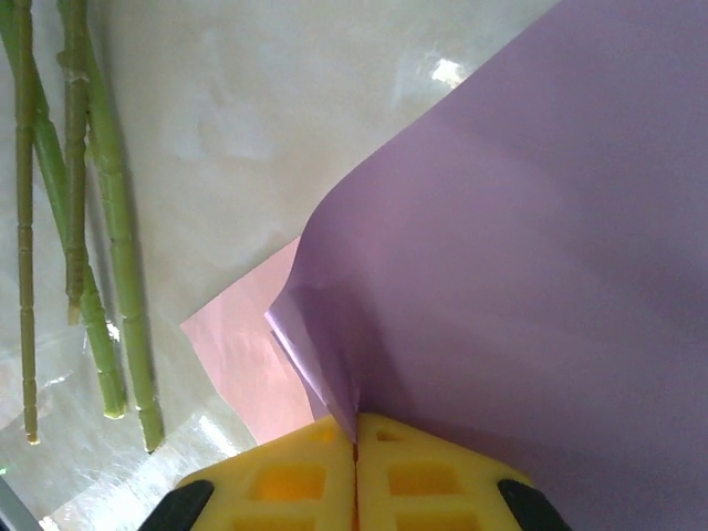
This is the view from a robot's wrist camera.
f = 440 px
Camera-to-spot at (294,68) range? -> Roughly 7.7 cm
Need to know the nearer one: the spot at (686,445) or the spot at (217,237). -> The spot at (686,445)
Does the spot at (601,491) sit beyond the 10 cm mark from the camera? -> No
what is distance of the spot at (606,166) to the camera -> Roughly 5.9 cm
Depth reading at the spot at (522,297)? -> Roughly 6.9 cm
